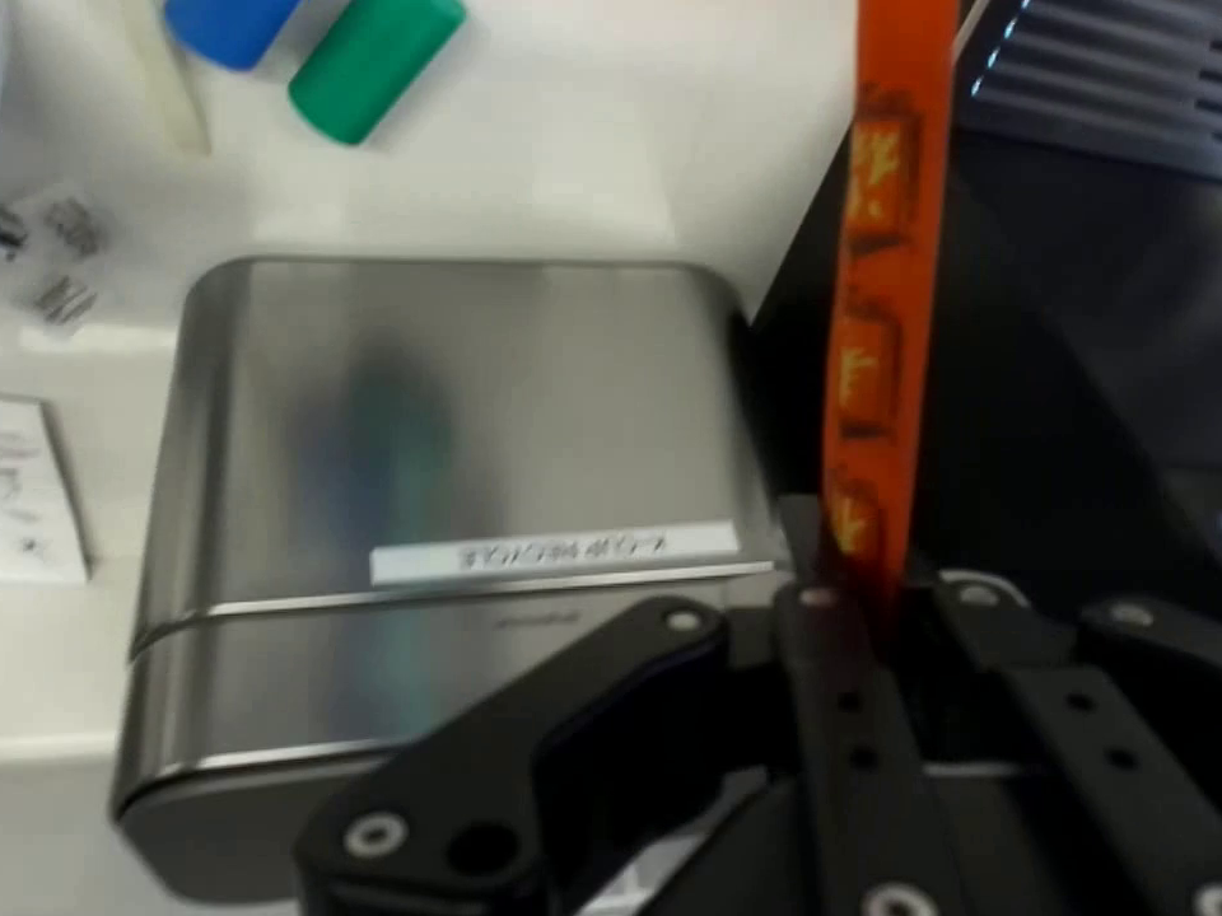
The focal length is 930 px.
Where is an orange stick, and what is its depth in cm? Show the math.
Pixel: (894, 279)
Edge pixels: (833, 301), (932, 310)
Apparent span = sqrt((932 - 833)**2 + (310 - 301)**2) = 99 px
Actual span ~ 1.4 cm
Depth = focal length * actual span / apparent span = 930 * 1.4 / 99 = 13.2 cm
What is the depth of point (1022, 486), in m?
0.286
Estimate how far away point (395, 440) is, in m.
0.314
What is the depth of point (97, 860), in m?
0.409
